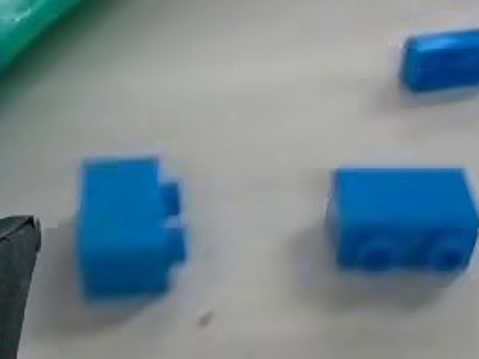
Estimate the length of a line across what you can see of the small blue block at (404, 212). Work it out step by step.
True span ≈ 2.3 cm
Edge pixels: (404, 169), (404, 268)
Apparent span = 268 - 169 = 99 px
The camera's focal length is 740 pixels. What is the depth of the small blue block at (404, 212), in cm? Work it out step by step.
Distance from the camera = focal length * true span / apparent span = 740 * 2.3 / 99 = 17.2 cm
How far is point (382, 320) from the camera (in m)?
0.161
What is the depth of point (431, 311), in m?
0.163
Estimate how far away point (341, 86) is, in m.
0.228
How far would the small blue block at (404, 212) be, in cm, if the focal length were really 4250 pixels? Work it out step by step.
Distance from the camera = focal length * true span / apparent span = 4250 * 2.3 / 99 = 98.7 cm
